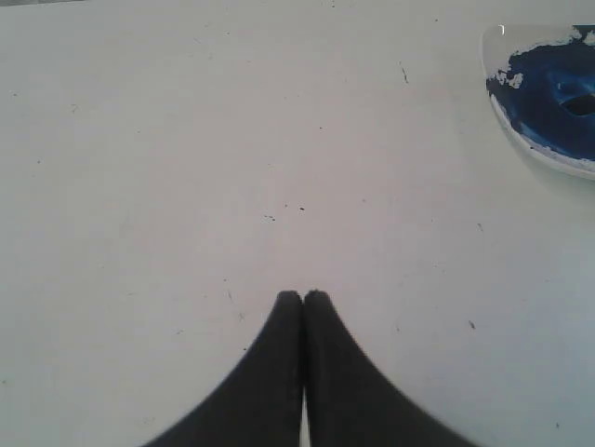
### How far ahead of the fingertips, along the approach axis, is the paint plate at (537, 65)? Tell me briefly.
Looks like 33.1 centimetres.

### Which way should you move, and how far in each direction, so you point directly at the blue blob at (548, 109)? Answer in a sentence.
Go 20.0 centimetres to the right and 1.2 centimetres up.

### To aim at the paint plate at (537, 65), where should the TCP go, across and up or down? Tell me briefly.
21.6 centimetres to the right and 4.1 centimetres up, roughly.

